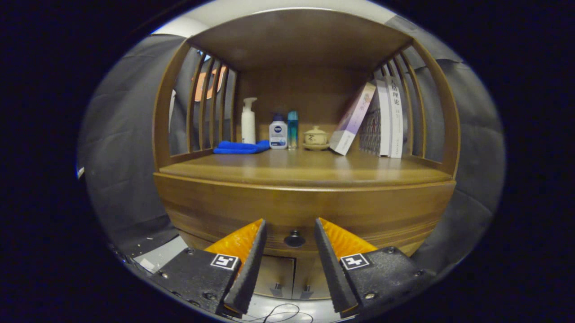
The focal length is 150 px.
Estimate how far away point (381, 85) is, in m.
0.278
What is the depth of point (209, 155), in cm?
35.1
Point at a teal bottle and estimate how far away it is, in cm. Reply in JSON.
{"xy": [292, 129], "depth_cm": 45.6}
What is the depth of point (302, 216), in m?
0.156
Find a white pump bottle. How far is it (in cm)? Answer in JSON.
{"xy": [248, 121], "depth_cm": 43.2}
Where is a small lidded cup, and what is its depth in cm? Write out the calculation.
Pixel: (315, 136)
Edge pixels: (303, 138), (328, 138)
Apparent size = 328 − 303 = 25 px
True size ≈ 7.3 cm
Depth = focal length × true size / apparent size = 150 × 7.3 / 25 = 43.8 cm
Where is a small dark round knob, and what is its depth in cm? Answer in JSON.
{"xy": [295, 238], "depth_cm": 14.6}
